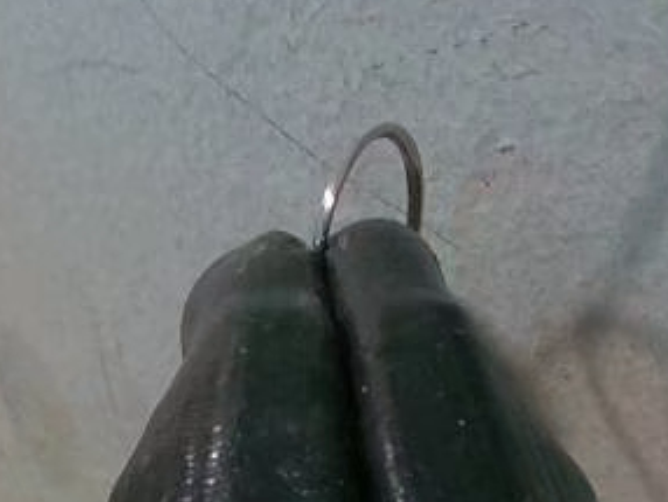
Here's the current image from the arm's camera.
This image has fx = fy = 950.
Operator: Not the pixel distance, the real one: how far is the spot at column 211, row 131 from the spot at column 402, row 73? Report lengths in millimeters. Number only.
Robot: 57
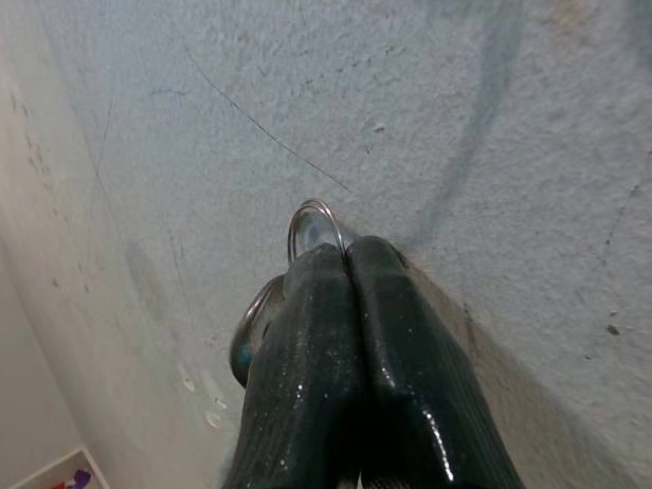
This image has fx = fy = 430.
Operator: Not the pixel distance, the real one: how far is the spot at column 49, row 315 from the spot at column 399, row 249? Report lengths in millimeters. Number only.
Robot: 882
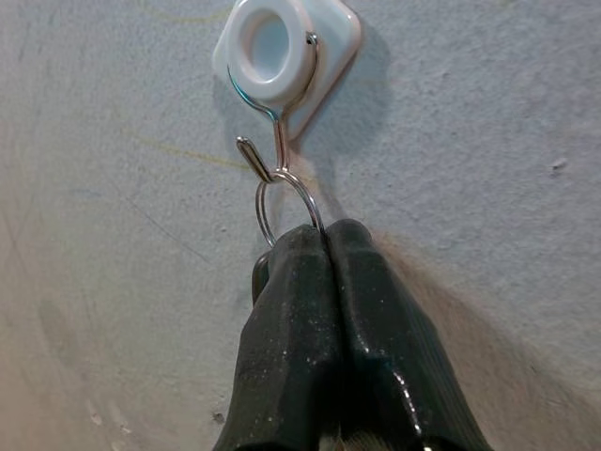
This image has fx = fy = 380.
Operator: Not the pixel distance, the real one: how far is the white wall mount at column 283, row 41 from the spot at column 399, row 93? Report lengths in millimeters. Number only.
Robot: 39
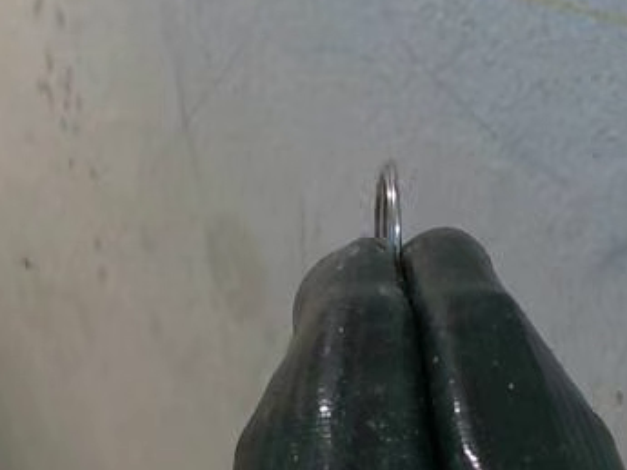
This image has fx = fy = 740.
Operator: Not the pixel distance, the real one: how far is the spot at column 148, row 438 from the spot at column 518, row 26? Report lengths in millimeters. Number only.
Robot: 474
